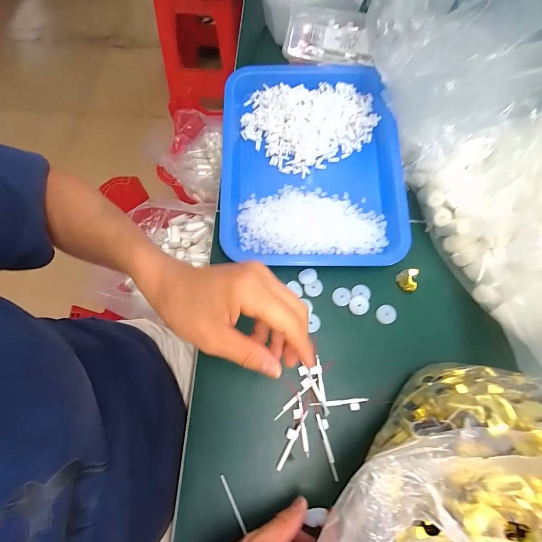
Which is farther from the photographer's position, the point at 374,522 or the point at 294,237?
the point at 294,237

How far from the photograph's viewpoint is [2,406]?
0.18m

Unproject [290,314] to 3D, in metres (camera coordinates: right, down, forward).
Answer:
(0.013, 0.030, 0.213)

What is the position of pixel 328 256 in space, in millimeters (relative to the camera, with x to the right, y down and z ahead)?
(68, -17, 362)

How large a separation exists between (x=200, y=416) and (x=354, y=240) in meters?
0.26

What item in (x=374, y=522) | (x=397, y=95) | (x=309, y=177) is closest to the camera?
(x=374, y=522)

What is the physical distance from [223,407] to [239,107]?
1.266 ft

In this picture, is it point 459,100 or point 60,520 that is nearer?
point 60,520

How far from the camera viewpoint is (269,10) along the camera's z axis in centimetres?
47.8

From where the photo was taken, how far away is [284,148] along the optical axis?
40.5 centimetres

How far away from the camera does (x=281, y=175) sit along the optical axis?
1.336 feet

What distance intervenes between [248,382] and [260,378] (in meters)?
0.01

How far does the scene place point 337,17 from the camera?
0.48 meters

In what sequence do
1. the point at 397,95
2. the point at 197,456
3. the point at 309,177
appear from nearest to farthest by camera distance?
1. the point at 197,456
2. the point at 397,95
3. the point at 309,177

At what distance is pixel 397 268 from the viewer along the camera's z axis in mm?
370

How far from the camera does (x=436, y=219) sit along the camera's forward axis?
0.36 metres

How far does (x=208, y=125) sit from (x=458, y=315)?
0.87 meters

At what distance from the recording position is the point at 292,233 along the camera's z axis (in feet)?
1.22

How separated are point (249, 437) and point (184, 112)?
2.938ft

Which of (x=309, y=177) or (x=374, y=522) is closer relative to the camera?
(x=374, y=522)

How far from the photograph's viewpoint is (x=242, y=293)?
8.15 inches

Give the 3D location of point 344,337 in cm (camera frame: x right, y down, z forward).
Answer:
(8.5, 7.7, 35.4)

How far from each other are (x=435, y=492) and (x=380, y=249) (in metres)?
0.25
